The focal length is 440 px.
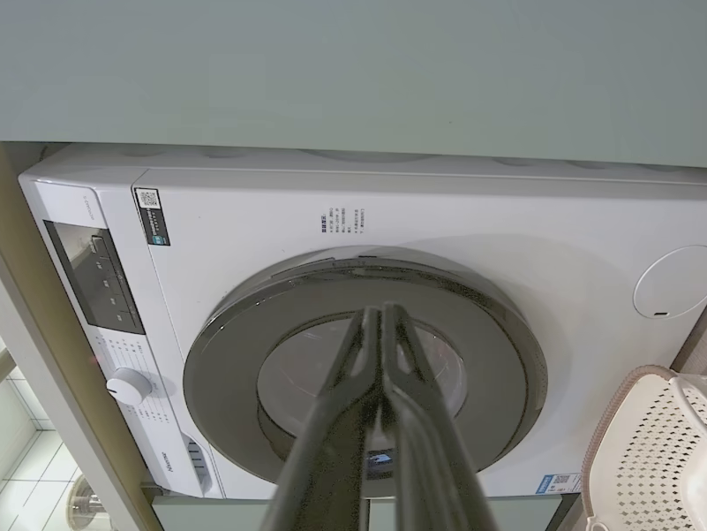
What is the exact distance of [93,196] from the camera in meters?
0.473

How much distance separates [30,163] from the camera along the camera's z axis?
0.503 metres

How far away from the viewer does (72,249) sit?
52.0cm

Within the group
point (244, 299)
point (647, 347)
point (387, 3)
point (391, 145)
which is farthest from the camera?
point (647, 347)

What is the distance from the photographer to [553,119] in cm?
40.4

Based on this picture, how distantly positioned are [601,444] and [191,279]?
1.946ft

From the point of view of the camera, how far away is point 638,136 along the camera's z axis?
1.355 ft

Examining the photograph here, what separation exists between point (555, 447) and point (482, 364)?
0.948 feet

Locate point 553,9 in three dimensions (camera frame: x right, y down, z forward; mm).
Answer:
(174, -222, 352)

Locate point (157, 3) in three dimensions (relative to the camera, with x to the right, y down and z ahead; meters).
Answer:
(-0.165, -0.219, 0.357)

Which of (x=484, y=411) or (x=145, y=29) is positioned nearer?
(x=145, y=29)

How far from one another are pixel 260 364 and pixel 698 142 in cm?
56.6

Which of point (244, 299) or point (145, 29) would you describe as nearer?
point (145, 29)

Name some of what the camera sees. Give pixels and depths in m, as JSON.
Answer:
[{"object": "dark panel", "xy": [94, 275], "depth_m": 0.537}, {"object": "white knob", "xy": [127, 386], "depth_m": 0.623}]

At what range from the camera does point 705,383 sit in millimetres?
442

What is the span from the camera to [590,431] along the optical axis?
2.235 feet

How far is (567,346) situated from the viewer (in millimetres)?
568

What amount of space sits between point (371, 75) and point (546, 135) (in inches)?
7.25
